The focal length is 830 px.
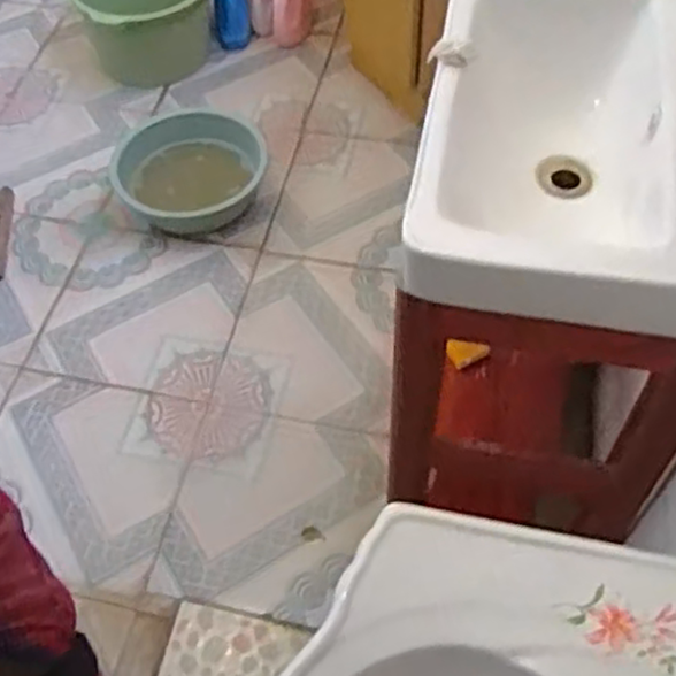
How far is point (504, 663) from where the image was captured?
64.4 cm

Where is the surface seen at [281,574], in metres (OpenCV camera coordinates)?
(-0.096, 0.389, 1.382)

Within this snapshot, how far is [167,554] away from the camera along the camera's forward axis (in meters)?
1.411

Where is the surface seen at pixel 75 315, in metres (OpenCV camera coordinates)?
(-0.548, -0.048, 1.689)

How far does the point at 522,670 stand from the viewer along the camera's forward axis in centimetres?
64.2

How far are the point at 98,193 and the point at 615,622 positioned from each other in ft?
5.084

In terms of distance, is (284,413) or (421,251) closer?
(421,251)

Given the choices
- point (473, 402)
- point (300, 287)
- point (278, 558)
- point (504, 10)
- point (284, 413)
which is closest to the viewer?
point (504, 10)

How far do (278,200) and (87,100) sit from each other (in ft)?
2.186

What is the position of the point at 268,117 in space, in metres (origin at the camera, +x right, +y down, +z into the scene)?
(-0.173, -0.544, 2.012)

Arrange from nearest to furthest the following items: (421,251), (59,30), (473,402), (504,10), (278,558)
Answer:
(421,251)
(504,10)
(473,402)
(278,558)
(59,30)

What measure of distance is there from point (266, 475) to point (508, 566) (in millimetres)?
861

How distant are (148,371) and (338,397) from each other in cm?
37.4

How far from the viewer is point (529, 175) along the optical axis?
98.4cm

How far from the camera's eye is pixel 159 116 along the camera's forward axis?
193.5cm

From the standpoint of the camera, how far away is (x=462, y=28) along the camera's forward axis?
101.7cm

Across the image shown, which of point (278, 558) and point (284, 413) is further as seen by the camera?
point (284, 413)

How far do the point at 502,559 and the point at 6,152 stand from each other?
1.851 metres

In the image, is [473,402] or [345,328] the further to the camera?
[345,328]

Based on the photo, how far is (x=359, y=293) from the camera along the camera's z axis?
1.710m

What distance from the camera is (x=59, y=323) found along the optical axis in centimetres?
167.2

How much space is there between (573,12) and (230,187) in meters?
0.913

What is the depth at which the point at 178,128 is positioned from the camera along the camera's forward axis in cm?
189.2
